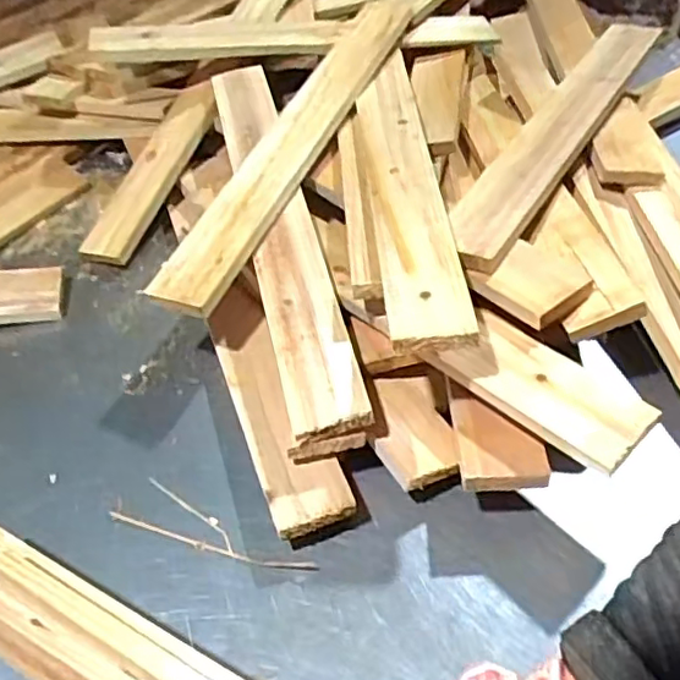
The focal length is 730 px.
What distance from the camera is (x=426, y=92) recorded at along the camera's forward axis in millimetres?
810

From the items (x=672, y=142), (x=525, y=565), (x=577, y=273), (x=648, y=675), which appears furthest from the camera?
(x=672, y=142)

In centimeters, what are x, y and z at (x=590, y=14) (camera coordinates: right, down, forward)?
(36.2, -47.2, 105.2)

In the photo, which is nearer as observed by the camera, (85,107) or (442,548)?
(442,548)

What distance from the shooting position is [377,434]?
54.7 centimetres

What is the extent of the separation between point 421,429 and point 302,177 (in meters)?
0.271

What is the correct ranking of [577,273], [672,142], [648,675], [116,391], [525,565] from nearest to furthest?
[648,675]
[525,565]
[577,273]
[116,391]
[672,142]

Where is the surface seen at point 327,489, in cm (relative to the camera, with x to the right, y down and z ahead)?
(-0.9, 10.8, 52.4)

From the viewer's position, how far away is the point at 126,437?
0.616 meters

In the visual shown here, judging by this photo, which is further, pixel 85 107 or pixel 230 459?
pixel 85 107

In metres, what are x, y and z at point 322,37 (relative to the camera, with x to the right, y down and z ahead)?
(-0.021, -0.351, 0.841)

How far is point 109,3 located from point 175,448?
3.289 ft

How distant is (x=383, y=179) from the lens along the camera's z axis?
63.2 cm

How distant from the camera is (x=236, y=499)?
1.841 feet

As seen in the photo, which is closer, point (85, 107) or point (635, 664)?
point (635, 664)

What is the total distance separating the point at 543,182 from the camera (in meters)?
0.631

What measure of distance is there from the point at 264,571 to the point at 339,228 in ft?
1.055

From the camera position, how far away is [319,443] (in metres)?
0.527

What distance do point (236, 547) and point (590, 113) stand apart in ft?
1.692

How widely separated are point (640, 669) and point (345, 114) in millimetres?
574

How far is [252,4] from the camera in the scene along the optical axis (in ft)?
2.872

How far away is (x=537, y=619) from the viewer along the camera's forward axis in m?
0.486

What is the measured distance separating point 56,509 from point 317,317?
255mm
